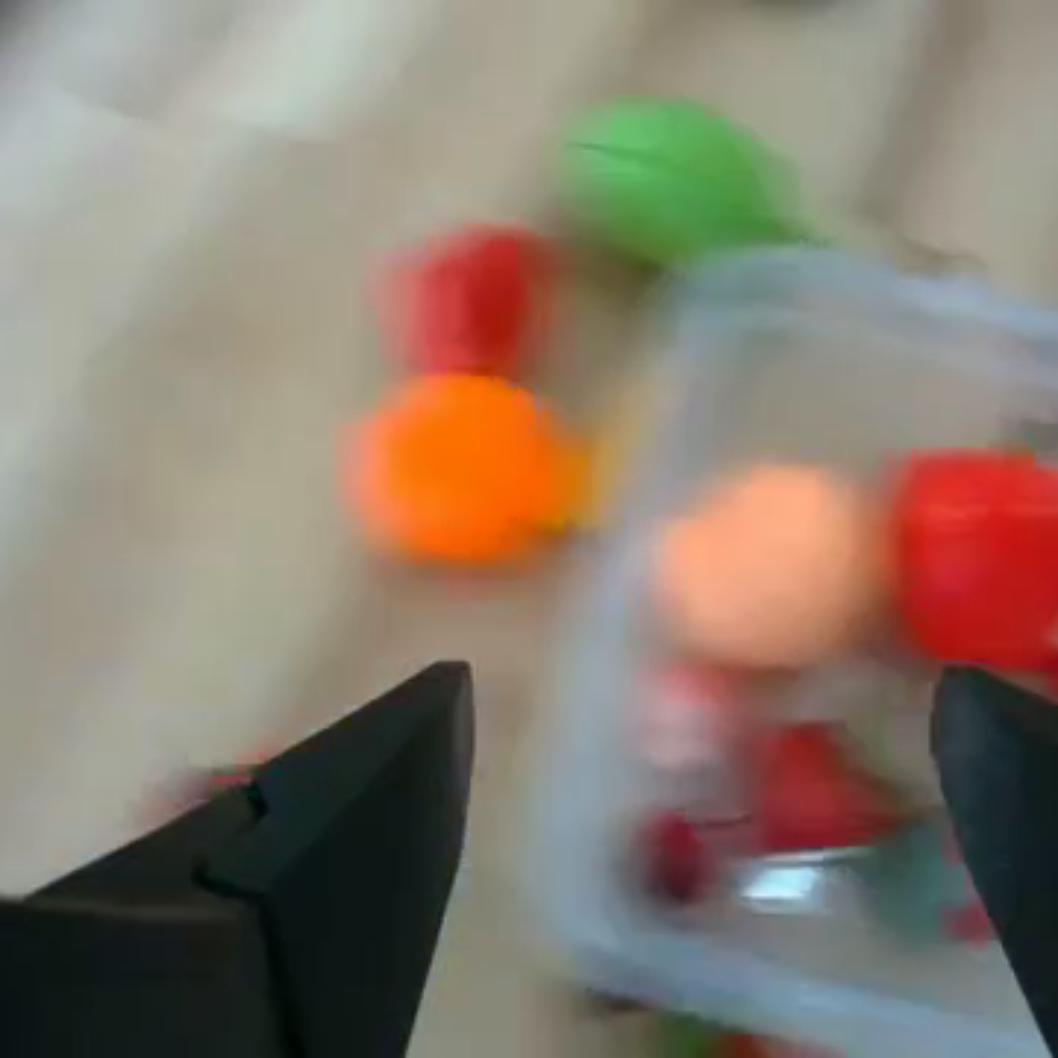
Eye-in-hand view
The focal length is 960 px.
<question>Hey, how wide's the red strawberry at column 824, row 809 in m? Format: JSON</question>
<answer>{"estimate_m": 0.028}</answer>
